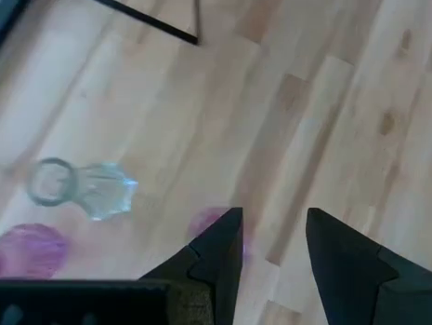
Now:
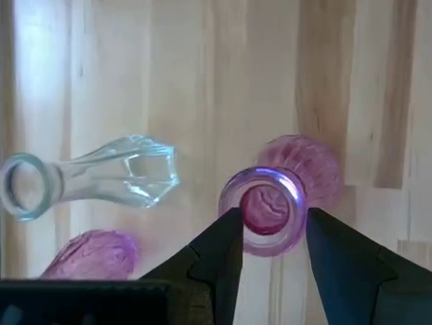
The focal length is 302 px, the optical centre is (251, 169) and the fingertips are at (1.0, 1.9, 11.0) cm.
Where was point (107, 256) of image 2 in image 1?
[48, 250]
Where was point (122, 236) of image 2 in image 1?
[61, 236]
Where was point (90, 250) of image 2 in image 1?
[34, 242]
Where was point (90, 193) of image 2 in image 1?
[82, 198]
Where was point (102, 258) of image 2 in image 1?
[44, 250]
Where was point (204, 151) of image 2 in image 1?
[160, 193]
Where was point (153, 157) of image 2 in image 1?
[122, 185]
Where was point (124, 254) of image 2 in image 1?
[60, 252]
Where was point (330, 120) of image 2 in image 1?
[251, 209]
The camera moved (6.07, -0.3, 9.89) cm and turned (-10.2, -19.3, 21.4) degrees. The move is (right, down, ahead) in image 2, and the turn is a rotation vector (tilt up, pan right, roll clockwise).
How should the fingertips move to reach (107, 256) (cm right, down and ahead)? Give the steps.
In image 1: (48, 250)
Lens distortion: small
Without the rotation = (48, 250) rotated by (10.2, 19.3, -21.4) degrees = (201, 228)
Disparity in x = 201 - 107 = 94 px
Pixels from centre = 201 - 251 = -50 px
Depth = (focal length * move right - pixels from centre * move ahead) / disparity = (302 * 6.07 - (-50) * 9.89) / 94 = (1833.14 - (-494.5)) / 94 = 2327.64 / 94 = 24.8 cm
Right of the camera = (x - centre x) * depth / focal length = (107 - 251) * 24.8 / 302 = -11.8 cm
Down from the camera = (y - centre y) * depth / focal length = (256 - 169) * 24.8 / 302 = 7.1 cm
From the fingertips = (right, down, depth) - fingertips = (-11.8, 7.1, 24.8) - (1.0, 1.9, 11.0) = (-12.8, 5.2, 13.8) cm
Between the fingers? no
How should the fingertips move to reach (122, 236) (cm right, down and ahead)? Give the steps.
In image 1: (61, 236)
Lens distortion: small
Without the rotation = (61, 236) rotated by (10.2, 19.3, -21.4) degrees = (205, 215)
Disparity in x = 205 - 122 = 83 px
Pixels from centre = 205 - 251 = -46 px
Depth = (focal length * move right - pixels from centre * move ahead) / disparity = (302 * 6.07 - (-46) * 9.89) / 83 = (1833.14 - (-454.94)) / 83 = 2288.08 / 83 = 27.6 cm
Right of the camera ~ -11.9 cm
Down from the camera ~ 6.1 cm
From the fingertips = (right, down, depth) - fingertips = (-11.9, 6.1, 27.6) - (1.0, 1.9, 11.0) = (-12.9, 4.2, 16.6) cm
Between the fingers? no
